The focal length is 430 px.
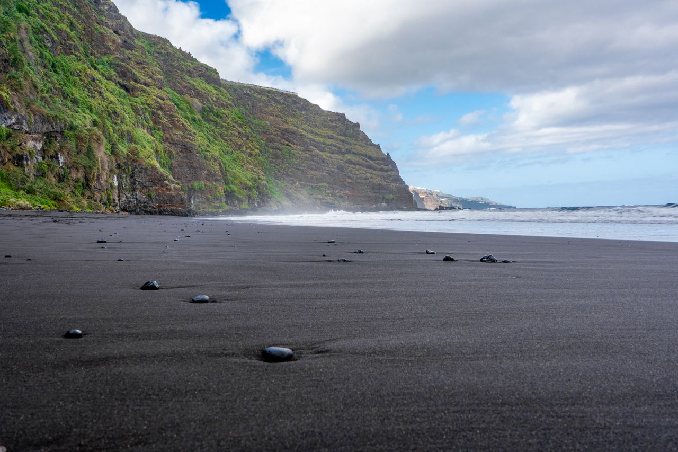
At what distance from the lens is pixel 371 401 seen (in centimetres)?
124

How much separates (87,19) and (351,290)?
195ft

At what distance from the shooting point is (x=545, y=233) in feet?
42.6

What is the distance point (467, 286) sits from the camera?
3.41 m

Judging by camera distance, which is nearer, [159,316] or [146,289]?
[159,316]

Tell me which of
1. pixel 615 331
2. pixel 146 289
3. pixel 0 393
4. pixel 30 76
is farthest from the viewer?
pixel 30 76

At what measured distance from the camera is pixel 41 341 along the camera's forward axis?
70.3 inches

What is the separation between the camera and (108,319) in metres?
2.21

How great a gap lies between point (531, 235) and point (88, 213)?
1029 inches

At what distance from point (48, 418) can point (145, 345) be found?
681mm

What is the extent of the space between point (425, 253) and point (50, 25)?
4635cm

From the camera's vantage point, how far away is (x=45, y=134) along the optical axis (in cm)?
2844

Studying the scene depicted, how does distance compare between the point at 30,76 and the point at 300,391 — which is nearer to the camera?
the point at 300,391

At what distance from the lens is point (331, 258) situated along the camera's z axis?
18.4 ft

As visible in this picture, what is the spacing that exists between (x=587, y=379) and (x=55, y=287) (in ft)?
10.9

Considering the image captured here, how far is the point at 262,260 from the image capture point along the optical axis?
5328 mm

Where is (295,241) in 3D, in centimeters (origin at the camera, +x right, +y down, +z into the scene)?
(-90, 33, 888)

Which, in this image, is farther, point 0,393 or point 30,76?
point 30,76

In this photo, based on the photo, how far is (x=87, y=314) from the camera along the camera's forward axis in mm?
2316

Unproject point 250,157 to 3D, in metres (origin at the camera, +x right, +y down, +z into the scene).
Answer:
(-15.95, -12.38, 76.88)

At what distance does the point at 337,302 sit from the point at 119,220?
64.0 feet

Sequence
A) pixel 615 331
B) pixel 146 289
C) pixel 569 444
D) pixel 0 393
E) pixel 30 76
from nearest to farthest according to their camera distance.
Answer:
pixel 569 444
pixel 0 393
pixel 615 331
pixel 146 289
pixel 30 76

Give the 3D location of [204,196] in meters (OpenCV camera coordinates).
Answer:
(-17.80, -3.92, 56.44)
